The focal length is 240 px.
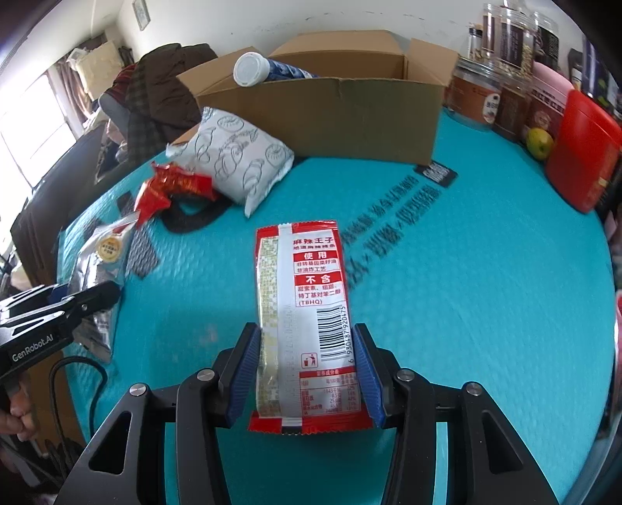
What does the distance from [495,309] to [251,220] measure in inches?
7.42

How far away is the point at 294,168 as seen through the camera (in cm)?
21.4

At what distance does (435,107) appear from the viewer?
0.475 ft

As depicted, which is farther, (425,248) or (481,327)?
(425,248)

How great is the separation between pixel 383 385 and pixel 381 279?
0.266ft

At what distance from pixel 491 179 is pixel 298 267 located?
0.22 metres

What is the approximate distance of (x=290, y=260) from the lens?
0.450 feet

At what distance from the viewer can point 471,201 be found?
16.9 cm

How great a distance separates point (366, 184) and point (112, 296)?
22.5 cm

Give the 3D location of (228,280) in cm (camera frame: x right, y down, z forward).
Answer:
(-5.2, 1.0, 15.4)

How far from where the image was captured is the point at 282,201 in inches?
7.47

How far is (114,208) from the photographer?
226mm

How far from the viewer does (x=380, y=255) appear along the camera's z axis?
151 mm

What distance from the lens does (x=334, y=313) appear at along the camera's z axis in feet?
0.39

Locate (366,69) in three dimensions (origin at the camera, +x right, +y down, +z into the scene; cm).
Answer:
(9.7, -31.9, 28.5)

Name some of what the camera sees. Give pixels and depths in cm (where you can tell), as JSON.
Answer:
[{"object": "white cap", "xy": [264, 72], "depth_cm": 14.5}, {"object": "red tin", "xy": [583, 155]}, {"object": "open cardboard box", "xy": [331, 109], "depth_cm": 16.8}, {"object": "green fruit", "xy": [540, 143]}]

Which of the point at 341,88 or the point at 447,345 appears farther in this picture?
the point at 341,88
